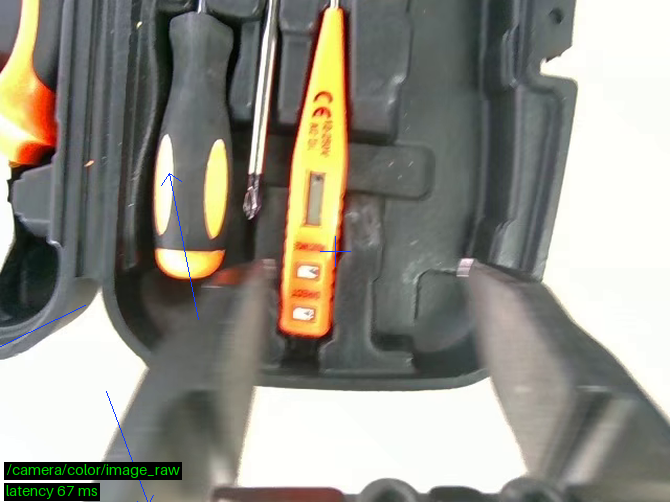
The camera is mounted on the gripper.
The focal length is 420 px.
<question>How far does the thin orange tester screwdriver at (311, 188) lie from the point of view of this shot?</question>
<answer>130mm.</answer>
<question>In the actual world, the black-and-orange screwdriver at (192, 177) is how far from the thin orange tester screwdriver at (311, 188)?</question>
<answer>36mm.</answer>
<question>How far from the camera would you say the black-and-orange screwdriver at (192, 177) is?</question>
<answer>125mm.</answer>
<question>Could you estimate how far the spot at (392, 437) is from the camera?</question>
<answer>151mm.</answer>
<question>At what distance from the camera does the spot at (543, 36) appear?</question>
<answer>132mm.</answer>
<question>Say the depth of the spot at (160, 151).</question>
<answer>127mm.</answer>
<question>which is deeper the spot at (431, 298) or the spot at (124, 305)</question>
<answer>The spot at (431, 298).</answer>
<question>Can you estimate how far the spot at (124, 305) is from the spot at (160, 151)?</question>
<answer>49mm.</answer>
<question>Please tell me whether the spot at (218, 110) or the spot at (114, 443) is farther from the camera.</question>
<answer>The spot at (218, 110).</answer>
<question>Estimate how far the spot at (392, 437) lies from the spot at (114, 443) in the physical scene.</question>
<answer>100mm.</answer>
